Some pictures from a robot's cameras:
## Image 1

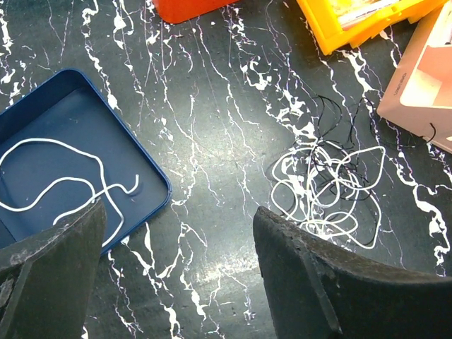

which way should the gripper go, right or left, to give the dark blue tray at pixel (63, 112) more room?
Right.
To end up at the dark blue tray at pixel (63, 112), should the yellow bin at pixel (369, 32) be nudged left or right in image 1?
Left.
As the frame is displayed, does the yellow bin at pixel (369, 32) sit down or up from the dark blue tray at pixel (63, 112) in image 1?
Up.
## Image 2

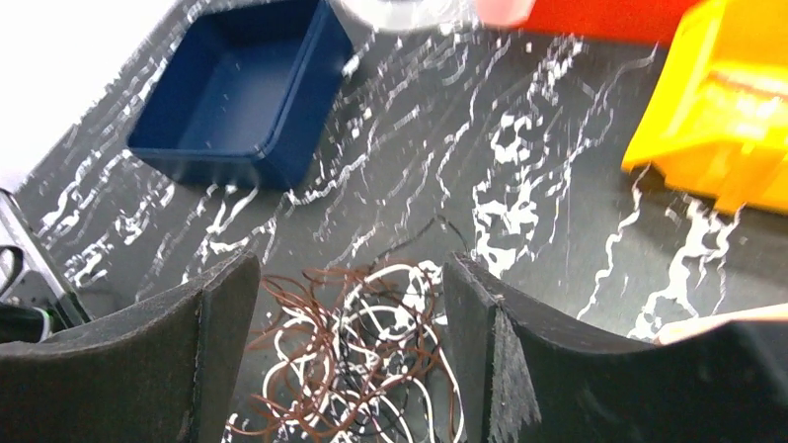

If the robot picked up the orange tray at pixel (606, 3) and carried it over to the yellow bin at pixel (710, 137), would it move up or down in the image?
Down.
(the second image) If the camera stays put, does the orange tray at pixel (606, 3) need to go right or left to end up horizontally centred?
Left.
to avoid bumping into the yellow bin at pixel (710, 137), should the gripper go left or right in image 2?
Left.
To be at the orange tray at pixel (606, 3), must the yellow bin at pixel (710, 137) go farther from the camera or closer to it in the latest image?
Farther.
